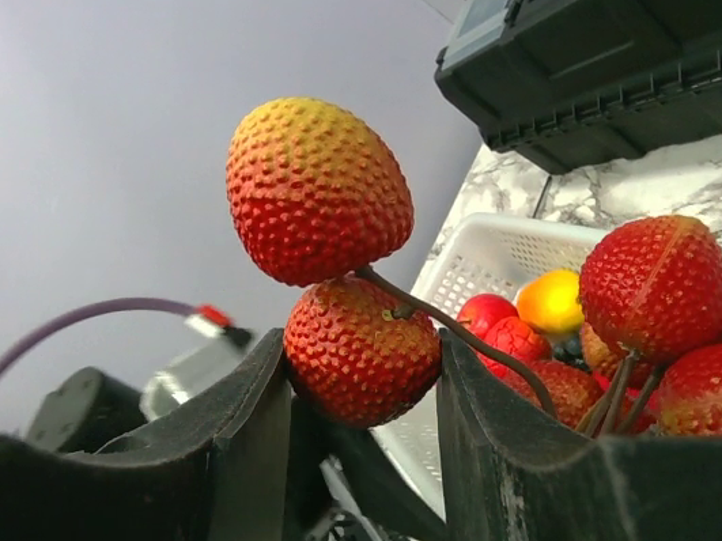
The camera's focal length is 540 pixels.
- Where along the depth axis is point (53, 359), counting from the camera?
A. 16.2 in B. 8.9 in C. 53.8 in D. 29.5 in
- D. 29.5 in
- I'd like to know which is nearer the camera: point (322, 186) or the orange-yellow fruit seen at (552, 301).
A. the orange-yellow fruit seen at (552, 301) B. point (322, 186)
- B. point (322, 186)
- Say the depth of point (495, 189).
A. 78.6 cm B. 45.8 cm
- A. 78.6 cm
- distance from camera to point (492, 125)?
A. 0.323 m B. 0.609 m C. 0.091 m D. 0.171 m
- B. 0.609 m
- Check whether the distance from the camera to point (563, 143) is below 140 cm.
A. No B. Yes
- B. Yes
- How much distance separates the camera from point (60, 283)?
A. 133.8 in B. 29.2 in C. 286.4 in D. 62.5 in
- B. 29.2 in
